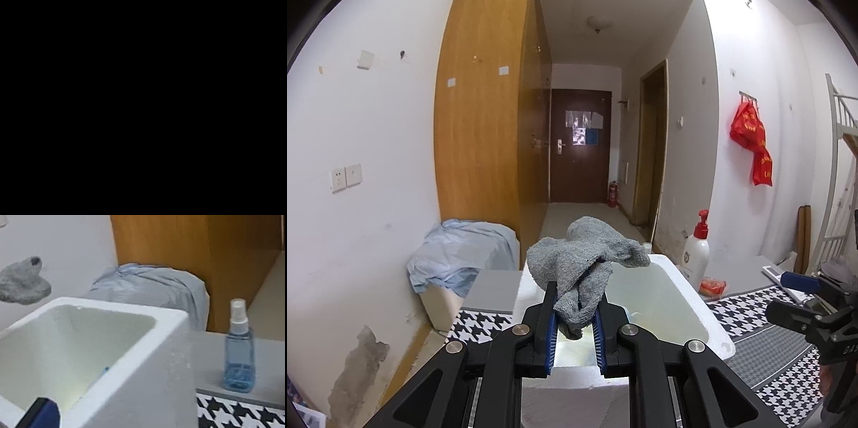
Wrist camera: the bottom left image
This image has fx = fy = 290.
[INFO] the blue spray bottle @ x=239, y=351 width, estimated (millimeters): 38
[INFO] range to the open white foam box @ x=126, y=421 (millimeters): 186
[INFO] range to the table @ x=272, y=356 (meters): 0.444
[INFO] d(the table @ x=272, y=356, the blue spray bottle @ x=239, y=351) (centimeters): 11.5
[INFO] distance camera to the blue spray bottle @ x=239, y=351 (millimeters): 359
